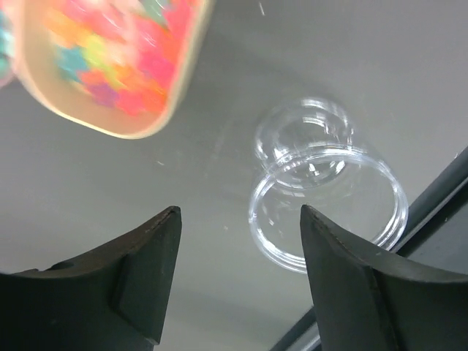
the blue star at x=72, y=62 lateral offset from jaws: Left: 12.1 cm.
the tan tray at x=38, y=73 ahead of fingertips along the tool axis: 9.2 cm.
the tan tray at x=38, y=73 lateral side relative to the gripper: Left.
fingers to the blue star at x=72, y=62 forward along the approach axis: 11.0 cm.
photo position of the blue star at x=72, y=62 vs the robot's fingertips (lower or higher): Higher.
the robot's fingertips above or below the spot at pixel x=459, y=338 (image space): Above.
